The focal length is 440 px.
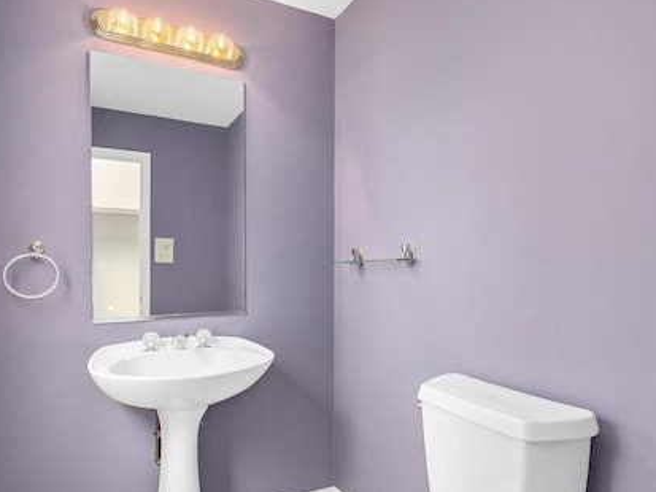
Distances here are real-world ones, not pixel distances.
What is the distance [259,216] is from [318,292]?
0.47 m

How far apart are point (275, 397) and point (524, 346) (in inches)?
49.4

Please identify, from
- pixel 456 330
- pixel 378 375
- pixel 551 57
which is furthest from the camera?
pixel 378 375

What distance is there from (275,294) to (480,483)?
1.28 meters

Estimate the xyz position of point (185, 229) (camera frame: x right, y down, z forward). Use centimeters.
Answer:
(-63, -7, 199)

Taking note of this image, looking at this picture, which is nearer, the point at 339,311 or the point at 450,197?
the point at 450,197

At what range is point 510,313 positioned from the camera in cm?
128

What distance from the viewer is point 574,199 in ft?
3.69

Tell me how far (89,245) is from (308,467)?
1.43m

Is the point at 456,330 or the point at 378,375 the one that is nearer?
the point at 456,330

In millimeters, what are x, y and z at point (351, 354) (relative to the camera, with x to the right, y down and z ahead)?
(115, 521, 2080)

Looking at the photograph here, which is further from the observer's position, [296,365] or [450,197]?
[296,365]

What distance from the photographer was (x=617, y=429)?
990 mm

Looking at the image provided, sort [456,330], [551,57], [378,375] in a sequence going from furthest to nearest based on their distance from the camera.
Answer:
[378,375] > [456,330] > [551,57]

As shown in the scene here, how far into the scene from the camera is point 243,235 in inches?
81.3

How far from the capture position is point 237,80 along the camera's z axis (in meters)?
2.08

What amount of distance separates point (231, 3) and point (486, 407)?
198cm

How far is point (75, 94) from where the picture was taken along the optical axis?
1777 mm

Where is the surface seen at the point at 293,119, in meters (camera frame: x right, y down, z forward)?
(-0.17, -0.60, 2.20)

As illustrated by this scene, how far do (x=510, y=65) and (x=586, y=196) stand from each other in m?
0.48

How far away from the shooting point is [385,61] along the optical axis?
6.30ft

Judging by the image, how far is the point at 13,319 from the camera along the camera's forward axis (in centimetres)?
164

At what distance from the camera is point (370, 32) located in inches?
80.1
